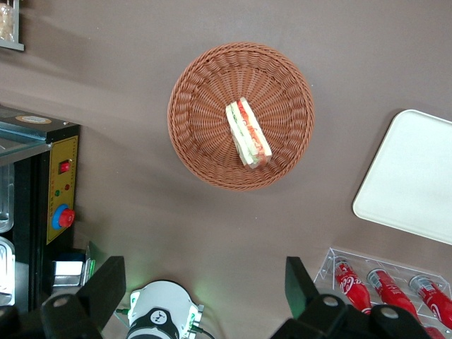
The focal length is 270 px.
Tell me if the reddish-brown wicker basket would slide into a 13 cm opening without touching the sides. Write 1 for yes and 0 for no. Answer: 0
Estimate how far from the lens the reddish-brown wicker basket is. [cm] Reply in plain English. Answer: The reddish-brown wicker basket has a depth from the camera of 56.1 cm.
